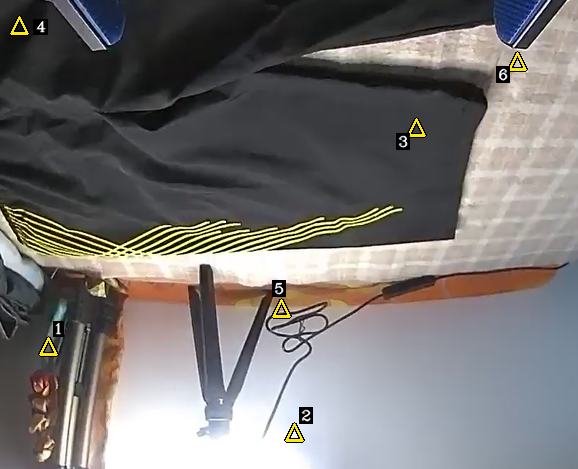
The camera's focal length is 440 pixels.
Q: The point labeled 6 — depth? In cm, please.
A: Around 26.0 centimeters.
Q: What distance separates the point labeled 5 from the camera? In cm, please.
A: Around 58.2 centimeters.
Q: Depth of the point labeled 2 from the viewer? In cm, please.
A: Around 50.8 centimeters.
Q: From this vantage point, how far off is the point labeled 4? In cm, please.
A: Around 23.0 centimeters.
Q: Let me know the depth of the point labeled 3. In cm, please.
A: Around 30.6 centimeters.
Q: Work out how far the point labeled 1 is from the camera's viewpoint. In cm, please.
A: Around 50.9 centimeters.
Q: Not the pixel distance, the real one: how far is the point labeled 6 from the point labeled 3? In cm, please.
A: Around 8.9 centimeters.
